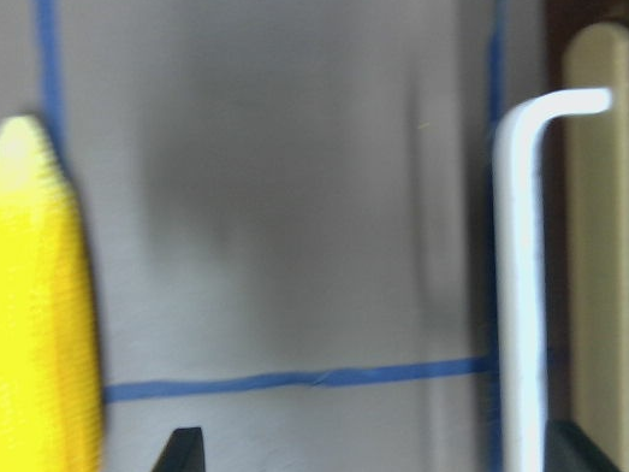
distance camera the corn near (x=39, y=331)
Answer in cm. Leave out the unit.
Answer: 25.1
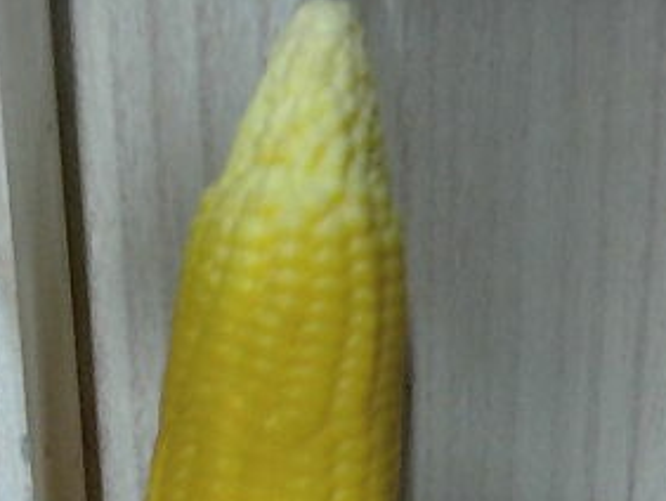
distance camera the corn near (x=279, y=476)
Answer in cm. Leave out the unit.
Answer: 19.1
